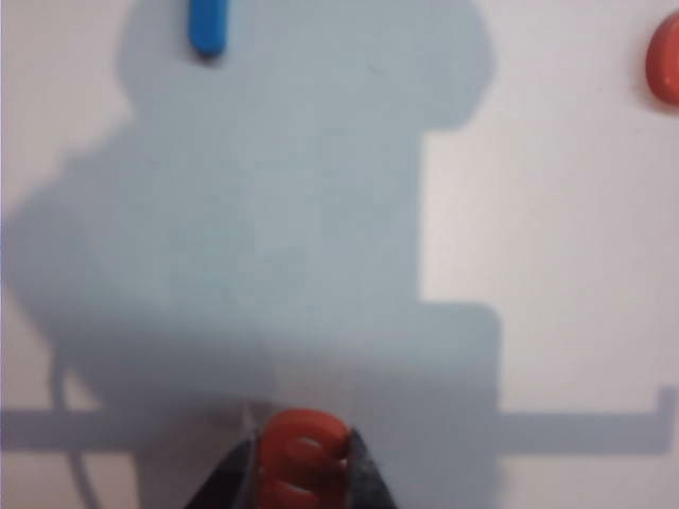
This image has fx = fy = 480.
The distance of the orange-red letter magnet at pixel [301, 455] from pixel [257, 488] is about 0.012 metres.
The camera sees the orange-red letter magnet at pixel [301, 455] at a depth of 0.094 metres.
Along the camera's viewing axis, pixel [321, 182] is 0.113 metres out.
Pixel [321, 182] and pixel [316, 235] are 0.013 metres apart.
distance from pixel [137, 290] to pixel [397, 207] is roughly 0.066 metres
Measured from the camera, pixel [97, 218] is 0.115 metres away.
